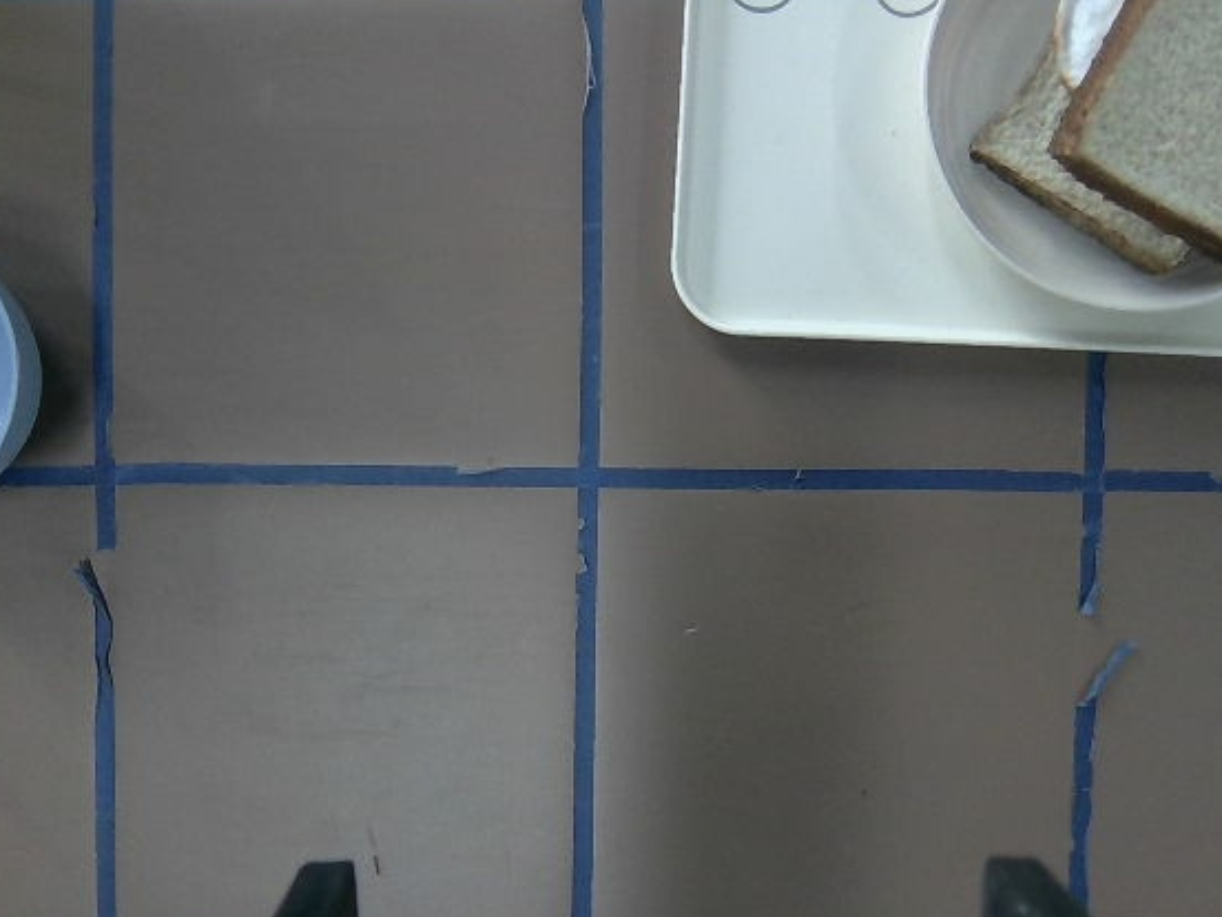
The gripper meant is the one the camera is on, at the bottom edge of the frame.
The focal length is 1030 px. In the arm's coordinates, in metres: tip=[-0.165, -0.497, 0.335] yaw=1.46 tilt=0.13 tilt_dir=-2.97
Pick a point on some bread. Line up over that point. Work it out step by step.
Bread: pixel (1185, 114)
Spot straight below the gripper: (638, 641)
Error right in the picture ≈ 0.237 m
Error up in the picture ≈ 0.230 m
Picture right, in the arm's axes = (cos(yaw), sin(yaw)) = (cos(1.46), sin(1.46)) = (0.111, 0.994)
Picture up, in the arm's axes = (-sin(yaw), cos(yaw)) = (-0.994, 0.111)
Move = error right · picture right + error up · picture up = 0.237 · (0.111, 0.994) + 0.230 · (-0.994, 0.111) = (-0.202, 0.261) m
Goal = tip + move = (-0.165, -0.497) + (-0.202, 0.261) = (-0.367, -0.236) m
Distance to move = √((-0.202)² + 0.261²) = 0.330 m
Lined up before moving (within 0.02 m)? 0.330 ≥ 0.02, so no
